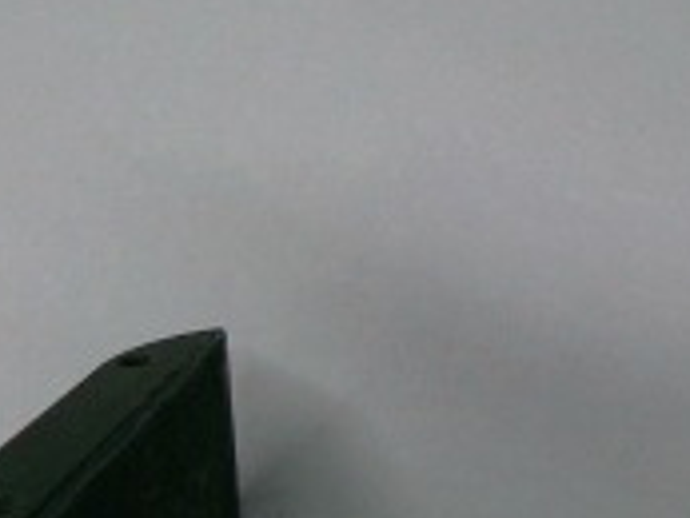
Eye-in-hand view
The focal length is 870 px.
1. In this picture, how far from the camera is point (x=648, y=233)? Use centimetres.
Roughly 11.2 centimetres.
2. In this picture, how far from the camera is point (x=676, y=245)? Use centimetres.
Roughly 11.0 centimetres.
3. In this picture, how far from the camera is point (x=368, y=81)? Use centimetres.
Roughly 13.4 centimetres.
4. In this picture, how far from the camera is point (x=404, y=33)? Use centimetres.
Roughly 13.8 centimetres.
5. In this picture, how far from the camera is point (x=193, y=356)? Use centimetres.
Roughly 7.8 centimetres.
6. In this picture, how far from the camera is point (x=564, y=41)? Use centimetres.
Roughly 13.3 centimetres.
